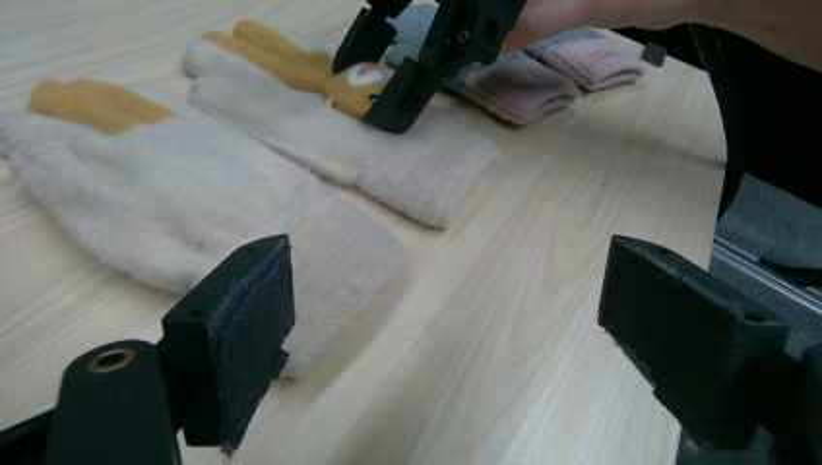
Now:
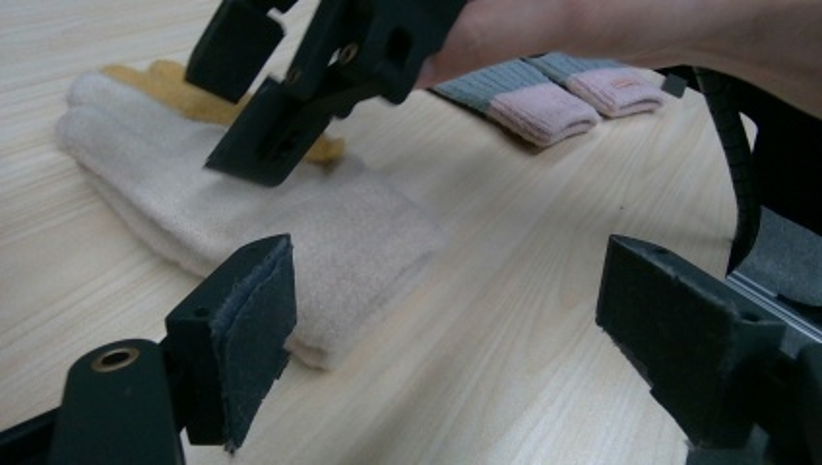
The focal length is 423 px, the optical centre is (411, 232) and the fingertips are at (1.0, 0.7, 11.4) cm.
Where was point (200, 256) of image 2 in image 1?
[153, 267]
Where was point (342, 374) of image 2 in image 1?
[315, 382]
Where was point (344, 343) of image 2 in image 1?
[318, 348]
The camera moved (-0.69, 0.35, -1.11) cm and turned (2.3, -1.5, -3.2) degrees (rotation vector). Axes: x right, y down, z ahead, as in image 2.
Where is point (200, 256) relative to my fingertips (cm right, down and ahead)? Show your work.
Match in image 1: (153, 267)
Lens distortion: small
Corrected for the turn = (153, 267) rotated by (-2.3, 1.5, 3.2) degrees = (165, 269)
Disparity in x = 165 - 200 = -35 px
Pixels from centre = 165 - 411 = -246 px
Depth = (focal length * move right - pixels from centre * move ahead) / disparity = (423 * (-0.69) - (-246) * (-1.11)) / (-35) = (-291.87 - 273.06) / (-35) = -564.93 / (-35) = 16.1 cm
Right of the camera = (x - centre x) * depth / focal length = (200 - 411) * 16.1 / 423 = -8.0 cm
Down from the camera = (y - centre y) * depth / focal length = (256 - 232) * 16.1 / 423 = 0.9 cm
From the fingertips = (right, down, depth) - fingertips = (-8.0, 0.9, 16.1) - (1.0, 0.7, 11.4) = (-9.0, 0.2, 4.7) cm
Between the fingers? no
